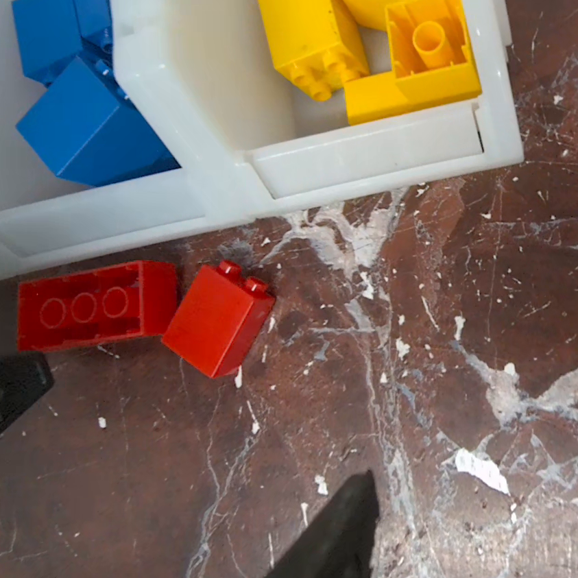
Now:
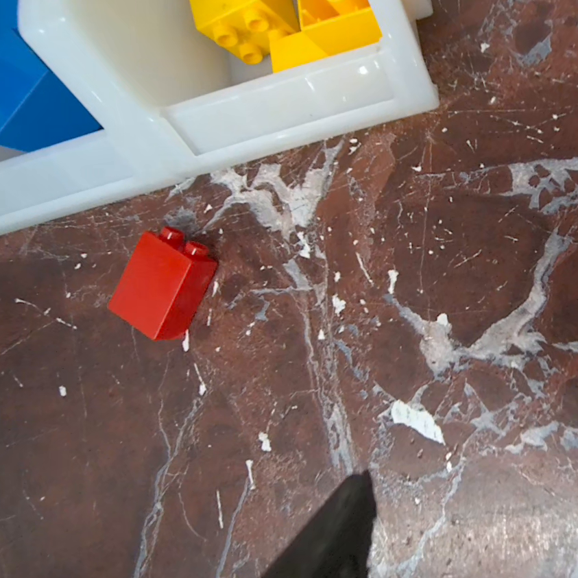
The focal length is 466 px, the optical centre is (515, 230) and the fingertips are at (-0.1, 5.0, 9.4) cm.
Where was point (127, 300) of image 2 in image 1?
[181, 335]
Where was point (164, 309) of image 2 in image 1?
[223, 347]
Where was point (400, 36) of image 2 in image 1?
[499, 95]
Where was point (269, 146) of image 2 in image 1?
[348, 192]
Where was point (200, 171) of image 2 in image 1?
[274, 212]
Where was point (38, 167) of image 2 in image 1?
[103, 203]
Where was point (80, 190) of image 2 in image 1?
[145, 228]
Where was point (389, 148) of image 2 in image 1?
[458, 193]
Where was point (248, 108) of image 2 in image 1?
[334, 156]
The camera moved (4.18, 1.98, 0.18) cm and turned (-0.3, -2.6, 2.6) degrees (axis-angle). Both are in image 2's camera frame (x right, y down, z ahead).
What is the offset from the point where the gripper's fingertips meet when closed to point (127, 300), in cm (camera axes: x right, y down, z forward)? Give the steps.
Same point in image 1: (181, 335)
Lens distortion: small
With the camera's turn undone = (181, 335) rotated by (0.3, 2.6, -2.6) degrees = (217, 343)
Disparity in x = 217 - 127 = 90 px
Pixels from centre = 217 - 515 = -298 px
Depth = (focal length * move right - pixels from centre * move ahead) / disparity = (466 * 4.18 - (-298) * 0.18) / 90 = (1947.88 - (-53.64)) / 90 = 2001.52 / 90 = 22.2 cm
Right of the camera ~ -18.5 cm
Down from the camera ~ 3.1 cm
Offset = (right, down, depth) - fingertips = (-18.5, 3.1, 22.2) - (-0.1, 5.0, 9.4) = (-18.4, -1.9, 12.8) cm
Would the fingertips close on that exact spot? no
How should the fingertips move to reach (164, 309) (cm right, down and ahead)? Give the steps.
Same point in image 1: (223, 347)
Lens distortion: small
With the camera's turn undone = (223, 347) rotated by (0.3, 2.6, -2.6) degrees = (257, 354)
Disparity in x = 257 - 164 = 93 px
Pixels from centre = 257 - 515 = -258 px
Depth = (focal length * move right - pixels from centre * move ahead) / disparity = (466 * 4.18 - (-258) * 0.18) / 93 = (1947.88 - (-46.44)) / 93 = 1994.32 / 93 = 21.4 cm
Right of the camera ~ -16.1 cm
Down from the camera ~ 3.4 cm
Offset = (right, down, depth) - fingertips = (-16.1, 3.4, 21.4) - (-0.1, 5.0, 9.4) = (-16.0, -1.6, 12.0) cm
Would the fingertips close on that exact spot? no
